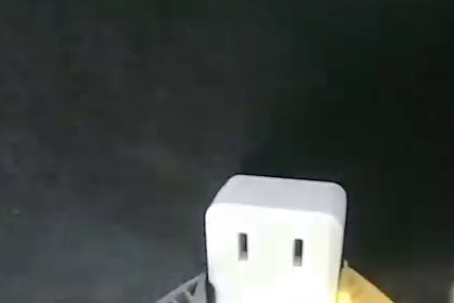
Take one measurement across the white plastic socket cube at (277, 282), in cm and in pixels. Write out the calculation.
Actual size ≈ 3.3 cm
Edge pixels: (207, 276), (337, 288)
Apparent size = √((337 - 207)² + (288 - 276)²) = 131 px
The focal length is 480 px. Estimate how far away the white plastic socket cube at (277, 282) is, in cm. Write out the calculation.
Distance from the camera = focal length × actual size / apparent size = 480 × 3.3 / 131 = 12.1 cm
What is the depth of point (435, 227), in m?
0.140
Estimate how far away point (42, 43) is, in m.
0.138
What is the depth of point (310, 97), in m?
0.131
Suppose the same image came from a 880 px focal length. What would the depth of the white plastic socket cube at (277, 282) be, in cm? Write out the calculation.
Distance from the camera = focal length × actual size / apparent size = 880 × 3.3 / 131 = 22.2 cm
